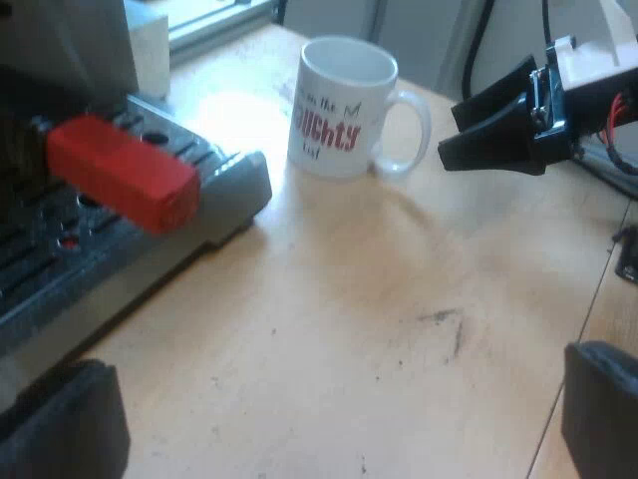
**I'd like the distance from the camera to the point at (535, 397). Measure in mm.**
roughly 393 millimeters

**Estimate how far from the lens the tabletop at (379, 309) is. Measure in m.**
roughly 0.423 meters

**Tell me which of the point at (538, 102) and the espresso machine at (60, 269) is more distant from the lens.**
the point at (538, 102)

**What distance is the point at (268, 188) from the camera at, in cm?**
roughly 46.1 centimeters

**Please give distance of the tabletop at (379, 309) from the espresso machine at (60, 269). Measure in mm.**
roughly 206 millimeters

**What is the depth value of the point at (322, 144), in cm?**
roughly 50.3 centimeters

